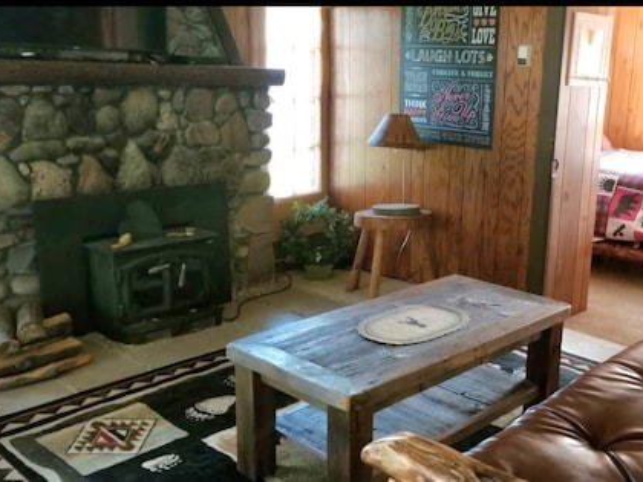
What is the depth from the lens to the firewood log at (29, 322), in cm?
316.0
